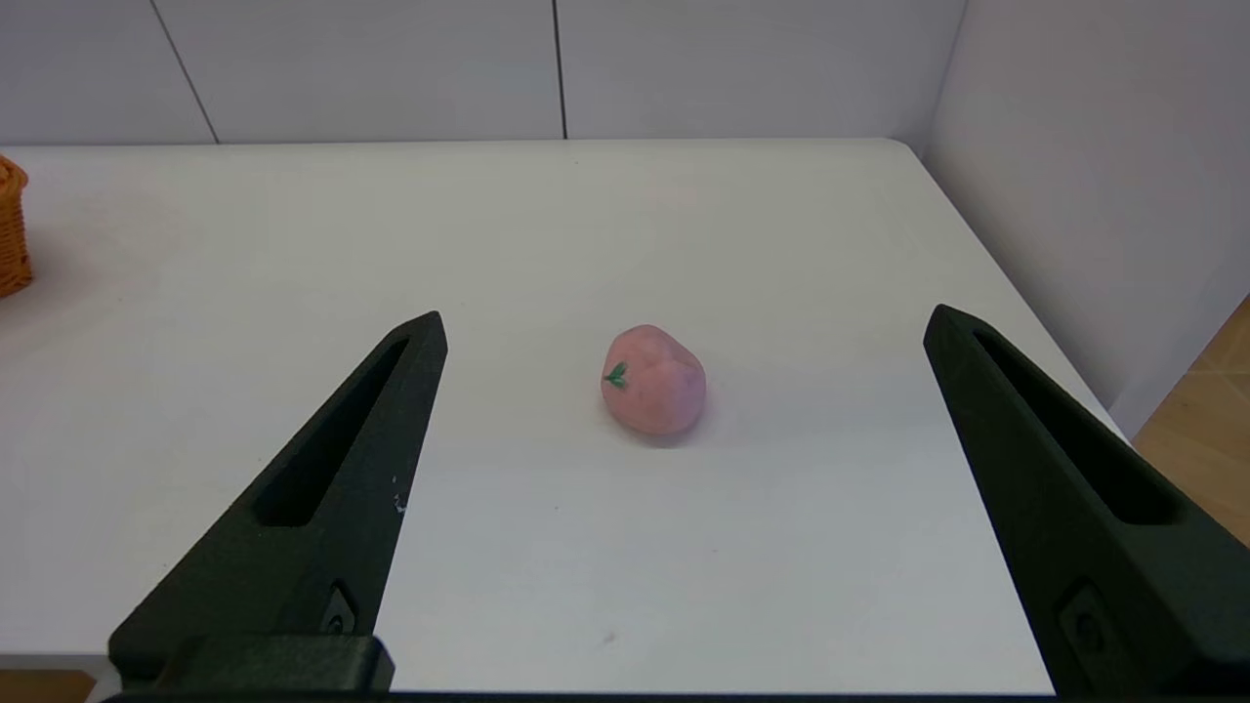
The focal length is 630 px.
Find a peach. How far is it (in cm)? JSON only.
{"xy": [653, 381], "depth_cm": 30.9}
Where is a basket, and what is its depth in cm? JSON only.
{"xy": [13, 230], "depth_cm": 45.1}
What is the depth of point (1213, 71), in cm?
33.1
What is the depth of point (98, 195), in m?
0.60
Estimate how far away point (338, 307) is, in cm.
44.5
